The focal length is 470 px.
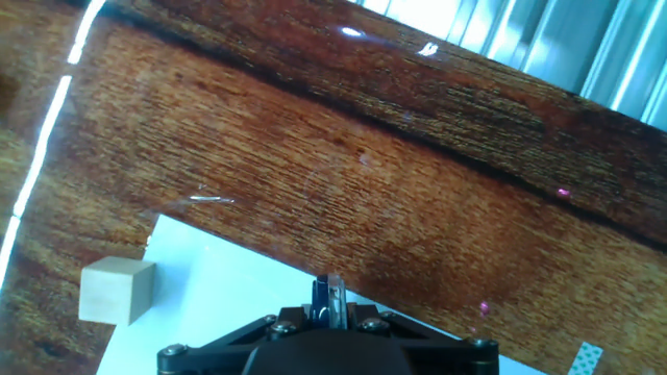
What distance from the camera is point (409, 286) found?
0.289 m

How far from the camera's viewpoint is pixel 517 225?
284 mm

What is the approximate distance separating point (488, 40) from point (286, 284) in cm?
19.1

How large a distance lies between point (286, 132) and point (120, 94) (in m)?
0.103

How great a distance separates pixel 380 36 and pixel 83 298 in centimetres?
22.6

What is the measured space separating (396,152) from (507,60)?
8.4cm

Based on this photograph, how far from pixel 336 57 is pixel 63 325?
9.43 inches

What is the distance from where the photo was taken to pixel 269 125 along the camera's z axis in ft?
0.934

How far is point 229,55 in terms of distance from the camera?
0.283 metres

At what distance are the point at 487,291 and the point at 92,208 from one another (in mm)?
248

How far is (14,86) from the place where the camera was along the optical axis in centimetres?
28.9

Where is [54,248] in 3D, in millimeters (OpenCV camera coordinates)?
(-176, 41, 295)

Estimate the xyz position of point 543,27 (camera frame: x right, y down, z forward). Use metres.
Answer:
(0.121, -0.091, 0.277)

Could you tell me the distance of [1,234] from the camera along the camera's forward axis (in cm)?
29.6

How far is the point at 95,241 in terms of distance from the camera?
0.294 meters

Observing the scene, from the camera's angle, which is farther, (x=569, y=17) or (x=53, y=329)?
(x=53, y=329)

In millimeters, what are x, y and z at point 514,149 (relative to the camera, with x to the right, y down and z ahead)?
(105, -20, 281)

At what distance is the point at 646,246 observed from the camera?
282 millimetres

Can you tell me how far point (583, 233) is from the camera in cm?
28.3

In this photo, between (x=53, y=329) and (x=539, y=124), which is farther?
(x=53, y=329)
